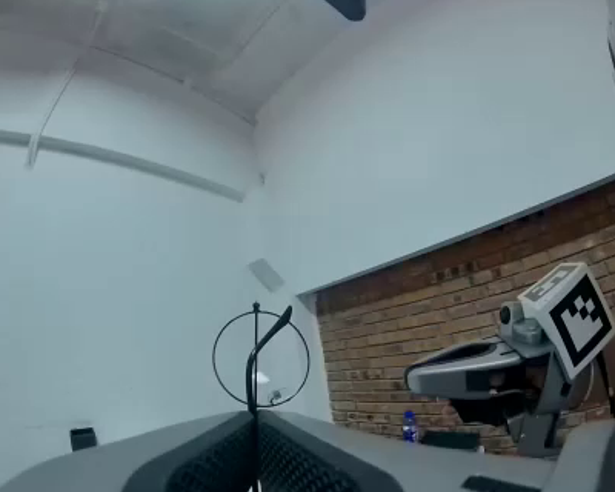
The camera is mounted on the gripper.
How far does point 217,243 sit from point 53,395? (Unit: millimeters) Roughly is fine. Looks like 1152 millimetres.
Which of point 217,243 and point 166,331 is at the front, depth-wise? Point 166,331 is closest.
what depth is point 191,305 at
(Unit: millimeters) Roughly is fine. 1050 millimetres.
